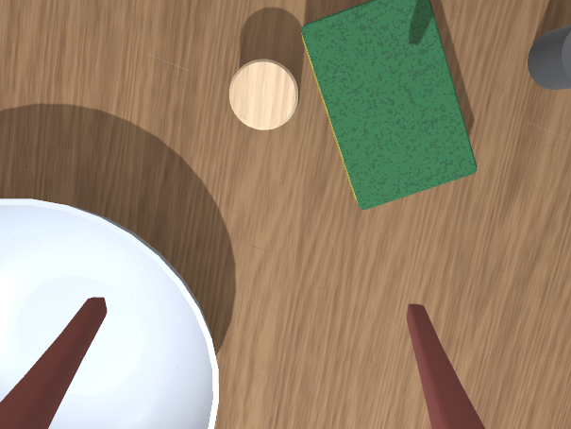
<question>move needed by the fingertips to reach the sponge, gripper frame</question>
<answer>The move that takes the tool tip to the sponge, in its own frame, is 56 mm right, 32 mm up and 123 mm forward.</answer>
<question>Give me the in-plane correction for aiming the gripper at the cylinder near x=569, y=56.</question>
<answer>To aim the arm at the cylinder near x=569, y=56, jog it 139 mm right and 52 mm up.</answer>
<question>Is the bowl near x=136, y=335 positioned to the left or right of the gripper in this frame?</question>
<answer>In the photo, the bowl is found to the left of the gripper.</answer>
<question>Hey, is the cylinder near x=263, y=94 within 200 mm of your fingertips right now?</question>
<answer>yep</answer>
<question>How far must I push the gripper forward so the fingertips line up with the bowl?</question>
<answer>In the gripper's forward direction, the gap from the tips to the bowl measures 105 mm.</answer>
